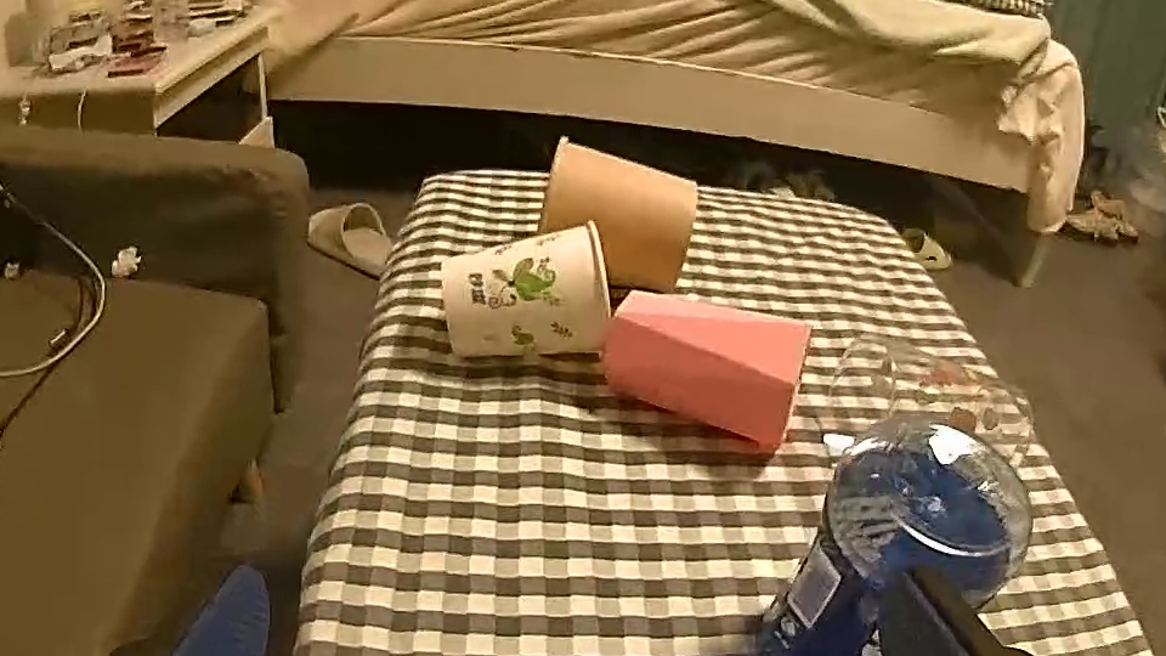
Prompt: What's the physical length of the white printed cup at [527, 298], in metres? A rough figure will do.
Response: 0.08

Prompt: Is the white printed cup at [527, 298] or is the brown paper cup at [643, 210] the farther one from the camera?
Response: brown paper cup

Prompt: To pick up the white printed cup at [527, 298], how wide is it across, in metres? A rough figure will do.
Response: 0.06

